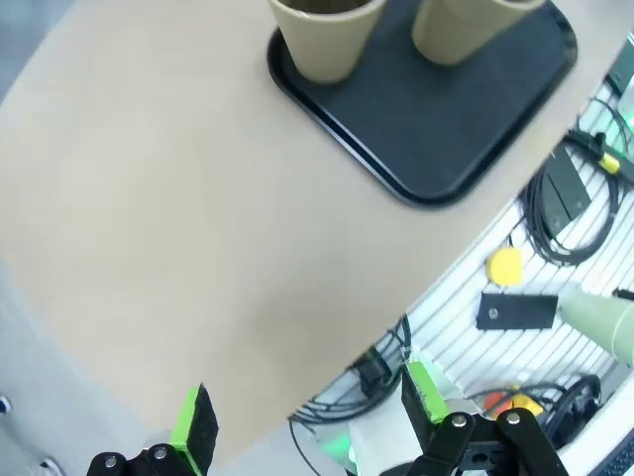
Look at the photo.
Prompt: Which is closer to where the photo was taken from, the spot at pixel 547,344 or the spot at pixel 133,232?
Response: the spot at pixel 133,232

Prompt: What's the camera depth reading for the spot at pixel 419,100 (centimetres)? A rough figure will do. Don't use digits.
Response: thirty-three centimetres

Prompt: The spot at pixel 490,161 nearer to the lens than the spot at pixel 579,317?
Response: yes

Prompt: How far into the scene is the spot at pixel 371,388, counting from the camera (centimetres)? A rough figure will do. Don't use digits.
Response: fifty centimetres

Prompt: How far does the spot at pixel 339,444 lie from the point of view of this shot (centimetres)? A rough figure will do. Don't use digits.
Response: fifty-two centimetres

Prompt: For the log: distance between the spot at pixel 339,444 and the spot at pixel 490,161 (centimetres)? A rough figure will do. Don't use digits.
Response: forty-eight centimetres

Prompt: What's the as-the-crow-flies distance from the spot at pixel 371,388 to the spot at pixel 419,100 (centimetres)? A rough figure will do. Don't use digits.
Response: thirty-nine centimetres

